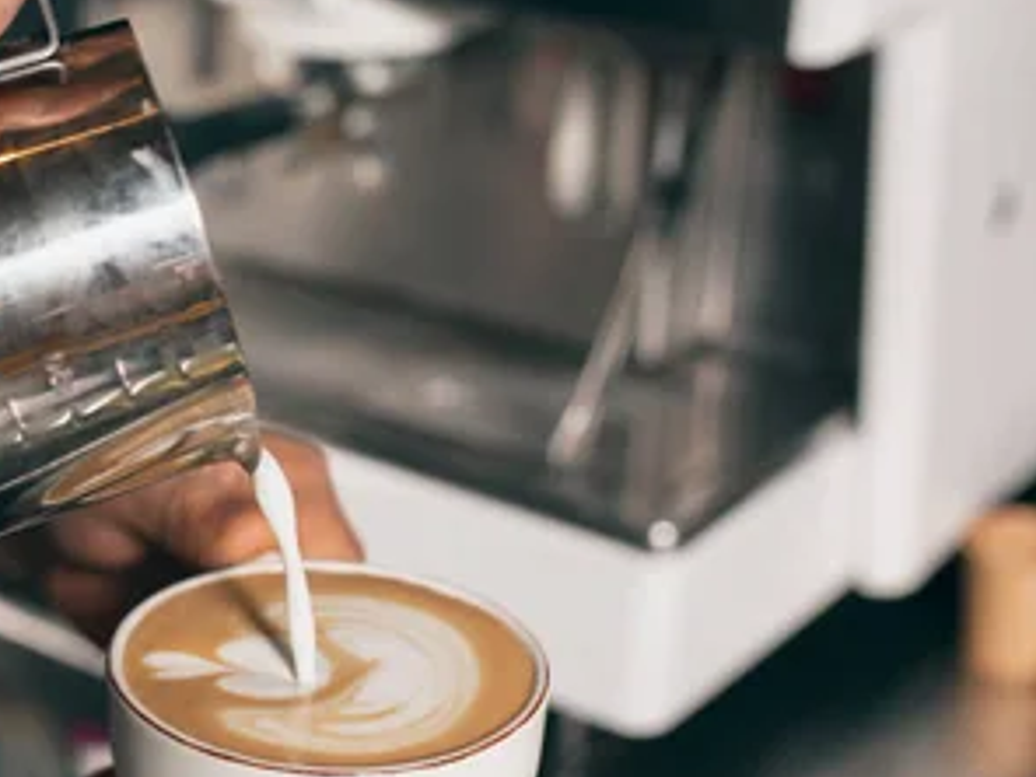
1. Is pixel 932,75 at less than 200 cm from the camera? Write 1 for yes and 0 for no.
1
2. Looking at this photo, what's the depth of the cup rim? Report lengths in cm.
75.7
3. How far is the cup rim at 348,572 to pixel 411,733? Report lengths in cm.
5.7
